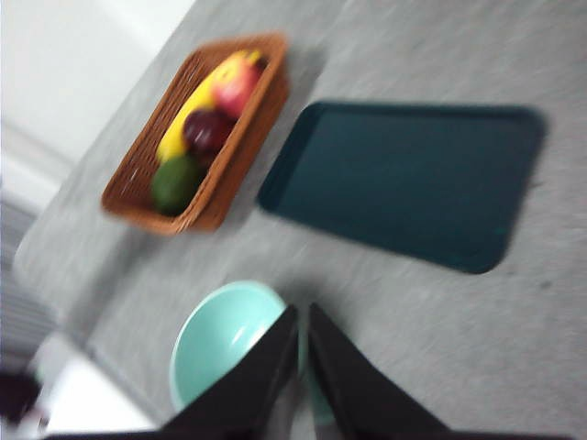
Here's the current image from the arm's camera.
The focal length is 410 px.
**Question:** Should the jaws be shifted right to match up with the avocado? (Y/N)
**Answer:** N.

**Question:** What is the lateral distance, with direction, from the gripper tips to the teal bowl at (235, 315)?
**Answer:** Left by 6.2 cm.

**Question:** Give me the side offset to the dark tray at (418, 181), measured from the fingertips.
**Answer:** Right by 11.0 cm.

**Question:** How far in front of the end effector tip, along its axis, is the dark tray?
**Answer:** 26.9 cm.

**Question:** If the gripper moves 10 cm in the direction it points, is it still short of the teal bowl, or not? (Y/N)
**Answer:** Y.

